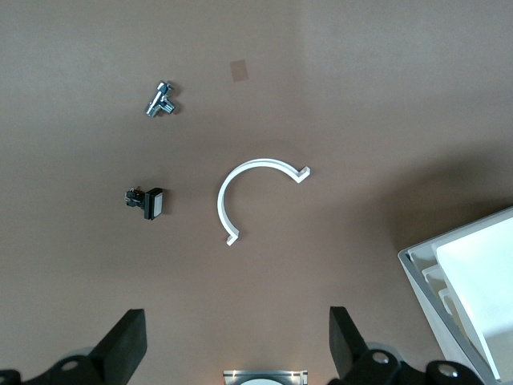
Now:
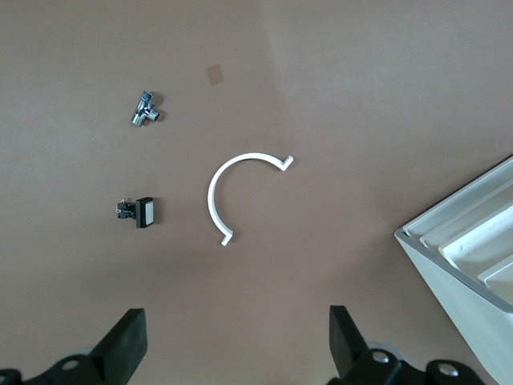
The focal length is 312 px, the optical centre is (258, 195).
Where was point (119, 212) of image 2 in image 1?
[128, 200]
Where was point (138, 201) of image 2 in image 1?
[147, 194]
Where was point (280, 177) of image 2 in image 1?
[294, 187]
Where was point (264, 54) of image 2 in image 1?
[295, 54]
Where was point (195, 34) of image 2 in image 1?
[223, 23]
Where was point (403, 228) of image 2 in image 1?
[408, 251]
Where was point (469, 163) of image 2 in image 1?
[490, 197]
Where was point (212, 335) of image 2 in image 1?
[208, 319]
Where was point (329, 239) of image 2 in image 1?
[333, 250]
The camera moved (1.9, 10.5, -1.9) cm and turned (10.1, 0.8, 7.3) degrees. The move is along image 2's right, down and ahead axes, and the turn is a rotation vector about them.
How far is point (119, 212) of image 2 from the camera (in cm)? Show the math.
In image 1: (128, 200)
Lens distortion: small
With the camera's turn undone = (128, 200) rotated by (-10.1, -0.8, -7.3) degrees = (125, 273)
Disparity in y = 273 - 212 = 61 px
Pixels from centre = 273 - 195 = 78 px
Depth = (focal length × move down - pixels from centre × move ahead) / disparity = (312 × 10.5 - 78 × (-1.9)) / 61 = (3276 - (-148.2)) / 61 = 3424.2 / 61 = 56.1 cm
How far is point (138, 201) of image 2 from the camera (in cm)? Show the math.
In image 1: (147, 194)
Lens distortion: small
With the camera's turn undone = (147, 194) rotated by (-10.1, -0.8, -7.3) degrees = (144, 264)
Disparity in y = 264 - 201 = 63 px
Pixels from centre = 264 - 195 = 69 px
Depth = (focal length × move down - pixels from centre × move ahead) / disparity = (312 × 10.5 - 69 × (-1.9)) / 63 = (3276 - (-131.1)) / 63 = 3407.1 / 63 = 54.1 cm
